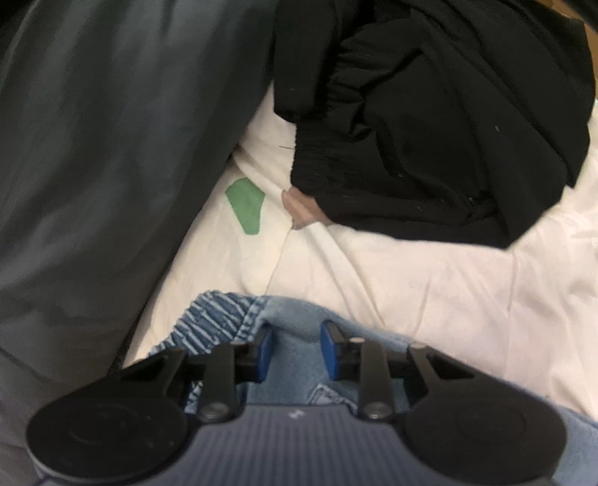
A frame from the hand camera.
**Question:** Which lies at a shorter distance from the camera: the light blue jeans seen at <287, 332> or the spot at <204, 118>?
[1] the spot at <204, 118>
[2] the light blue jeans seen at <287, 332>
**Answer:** [2]

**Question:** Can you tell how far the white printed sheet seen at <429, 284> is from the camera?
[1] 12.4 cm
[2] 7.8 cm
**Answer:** [1]

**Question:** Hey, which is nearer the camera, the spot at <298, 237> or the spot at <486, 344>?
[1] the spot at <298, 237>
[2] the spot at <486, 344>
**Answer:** [2]

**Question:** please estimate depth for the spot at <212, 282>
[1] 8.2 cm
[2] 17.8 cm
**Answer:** [2]

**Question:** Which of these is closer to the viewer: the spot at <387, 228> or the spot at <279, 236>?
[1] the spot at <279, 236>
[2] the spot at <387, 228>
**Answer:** [2]

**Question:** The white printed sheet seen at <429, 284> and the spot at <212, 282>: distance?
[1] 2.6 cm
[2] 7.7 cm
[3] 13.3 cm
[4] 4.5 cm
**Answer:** [3]

